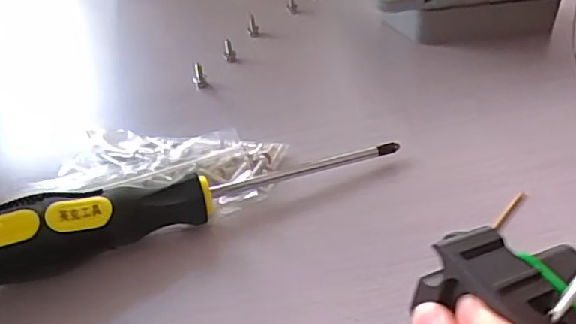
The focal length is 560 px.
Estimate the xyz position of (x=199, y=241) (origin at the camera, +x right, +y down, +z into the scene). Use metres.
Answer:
(-0.039, 0.035, 0.246)

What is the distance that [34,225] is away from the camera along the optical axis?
0.710 feet

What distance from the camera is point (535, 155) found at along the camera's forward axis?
0.279m

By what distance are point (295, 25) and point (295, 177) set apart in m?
0.165

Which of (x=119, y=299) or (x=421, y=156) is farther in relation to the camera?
(x=421, y=156)

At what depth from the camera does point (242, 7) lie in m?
0.440

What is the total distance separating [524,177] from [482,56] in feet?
0.374

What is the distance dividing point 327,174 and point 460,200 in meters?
0.061

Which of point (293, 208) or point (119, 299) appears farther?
point (293, 208)

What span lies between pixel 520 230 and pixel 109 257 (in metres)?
0.177

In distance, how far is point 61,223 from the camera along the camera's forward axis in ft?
0.719

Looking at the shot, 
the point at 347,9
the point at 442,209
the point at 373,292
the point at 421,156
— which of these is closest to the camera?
the point at 373,292

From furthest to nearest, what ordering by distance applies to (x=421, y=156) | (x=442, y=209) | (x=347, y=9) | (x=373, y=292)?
(x=347, y=9) > (x=421, y=156) > (x=442, y=209) > (x=373, y=292)

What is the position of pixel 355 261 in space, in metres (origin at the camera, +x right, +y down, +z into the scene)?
(0.028, 0.041, 0.235)

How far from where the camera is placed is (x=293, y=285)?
8.96 inches

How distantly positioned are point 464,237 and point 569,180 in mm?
150

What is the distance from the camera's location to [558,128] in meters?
0.297

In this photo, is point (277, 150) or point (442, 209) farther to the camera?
point (277, 150)

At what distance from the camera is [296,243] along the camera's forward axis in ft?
0.799

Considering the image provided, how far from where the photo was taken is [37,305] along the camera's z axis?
22.3 centimetres

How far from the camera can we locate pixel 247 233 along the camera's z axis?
249 mm

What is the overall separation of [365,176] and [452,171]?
1.64 inches

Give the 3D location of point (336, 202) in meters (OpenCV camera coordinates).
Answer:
(0.022, 0.019, 0.260)
